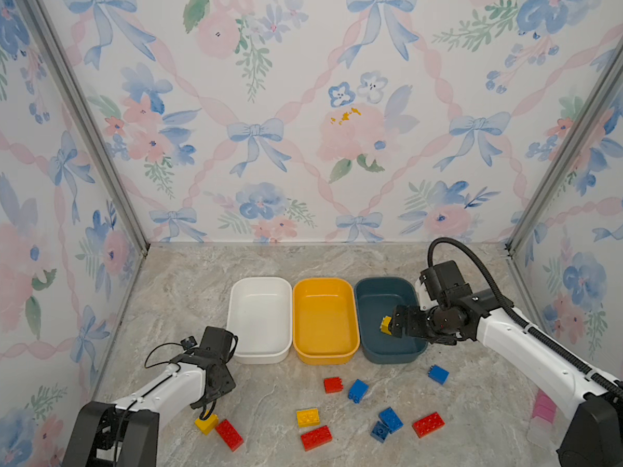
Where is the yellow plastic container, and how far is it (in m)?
(326, 314), 1.064 m
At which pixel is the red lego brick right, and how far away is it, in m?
(434, 422), 0.862 m
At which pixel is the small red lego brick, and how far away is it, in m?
(332, 385), 0.937 m
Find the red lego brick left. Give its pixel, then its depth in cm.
(228, 433), 84.5 cm
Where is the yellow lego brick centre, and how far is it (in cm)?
(308, 417), 88.2 cm
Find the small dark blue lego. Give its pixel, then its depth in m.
(380, 431), 0.851 m
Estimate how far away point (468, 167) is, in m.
1.051
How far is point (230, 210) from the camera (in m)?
1.169
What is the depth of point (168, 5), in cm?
77.5
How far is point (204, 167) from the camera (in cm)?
105.7
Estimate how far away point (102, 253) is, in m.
1.039
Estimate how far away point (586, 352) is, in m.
0.944
